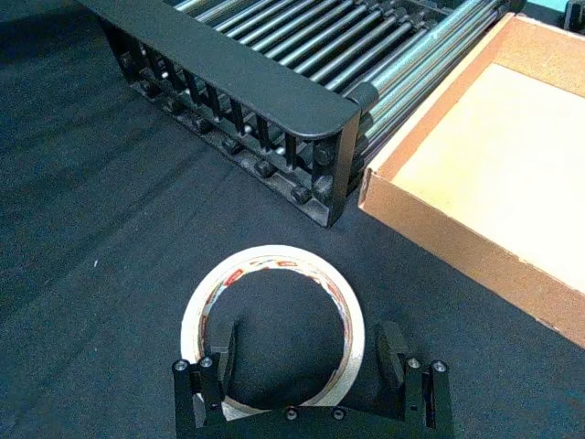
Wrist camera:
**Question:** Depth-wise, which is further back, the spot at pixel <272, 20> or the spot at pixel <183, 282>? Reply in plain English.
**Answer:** The spot at pixel <272, 20>.

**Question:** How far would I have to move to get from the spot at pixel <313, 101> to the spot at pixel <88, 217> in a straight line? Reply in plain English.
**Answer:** About 169 millimeters, straight-line.

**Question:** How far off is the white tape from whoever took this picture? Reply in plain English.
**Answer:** The camera is 190 millimeters from the white tape.

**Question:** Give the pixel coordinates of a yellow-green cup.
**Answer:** I can't tell, because I don't see any yellow-green cup.

